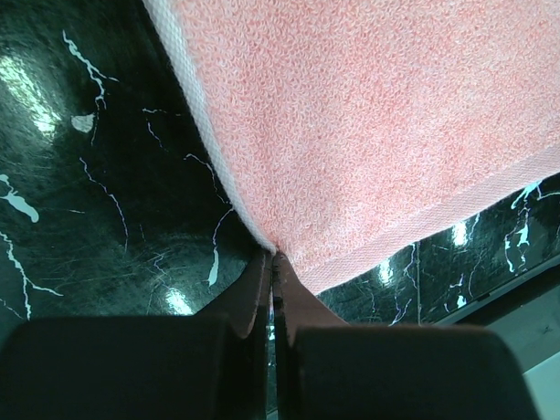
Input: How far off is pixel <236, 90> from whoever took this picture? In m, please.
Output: 0.109 m
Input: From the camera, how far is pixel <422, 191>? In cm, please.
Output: 15.8 cm
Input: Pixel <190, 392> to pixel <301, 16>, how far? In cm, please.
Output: 10.5 cm
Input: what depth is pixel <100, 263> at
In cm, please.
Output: 12.6 cm
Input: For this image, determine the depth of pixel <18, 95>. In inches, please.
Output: 3.7 in
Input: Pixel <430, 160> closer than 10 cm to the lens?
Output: no
